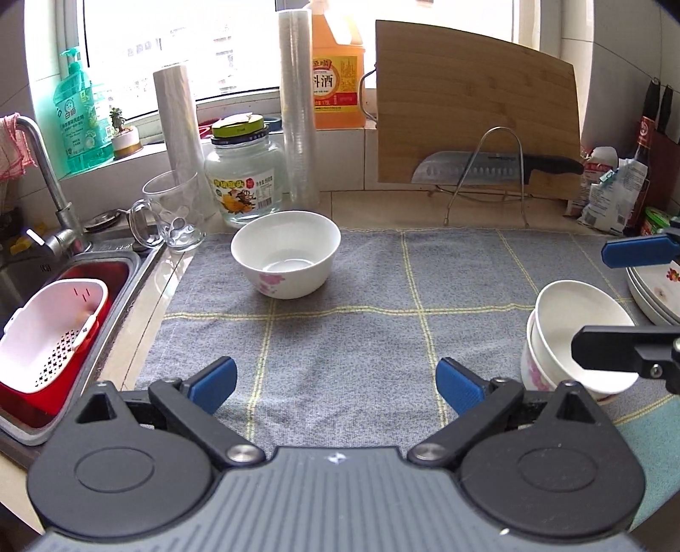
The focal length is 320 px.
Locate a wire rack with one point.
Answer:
[488,169]

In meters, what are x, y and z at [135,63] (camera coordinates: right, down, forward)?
(-0.415, -0.455, 0.431)

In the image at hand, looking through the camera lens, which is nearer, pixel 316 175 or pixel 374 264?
pixel 374 264

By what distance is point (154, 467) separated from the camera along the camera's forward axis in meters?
0.049

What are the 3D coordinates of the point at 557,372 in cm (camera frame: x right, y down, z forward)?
(14.7, 5.9, 16.9)

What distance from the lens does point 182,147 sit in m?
0.379

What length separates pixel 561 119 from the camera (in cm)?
36.5

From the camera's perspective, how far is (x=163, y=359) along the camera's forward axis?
0.257m

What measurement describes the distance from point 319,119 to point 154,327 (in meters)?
0.374

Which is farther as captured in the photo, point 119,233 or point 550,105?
point 119,233

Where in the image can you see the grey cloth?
[361,322]

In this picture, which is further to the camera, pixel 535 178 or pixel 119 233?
pixel 119 233

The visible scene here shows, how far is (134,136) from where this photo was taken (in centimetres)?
46.3

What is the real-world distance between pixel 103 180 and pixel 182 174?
0.255 meters

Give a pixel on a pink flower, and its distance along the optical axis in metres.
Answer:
(271, 280), 0.280 metres

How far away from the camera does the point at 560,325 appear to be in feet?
0.738

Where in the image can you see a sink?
(63, 273)

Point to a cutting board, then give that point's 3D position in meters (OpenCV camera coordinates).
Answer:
(475, 111), at (0.196, -0.246, 0.372)

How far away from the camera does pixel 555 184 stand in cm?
39.9

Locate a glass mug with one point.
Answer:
(169, 212)

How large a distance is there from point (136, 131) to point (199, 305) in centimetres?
42.5

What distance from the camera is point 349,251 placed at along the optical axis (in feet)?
1.235

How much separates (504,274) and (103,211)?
72.4 centimetres
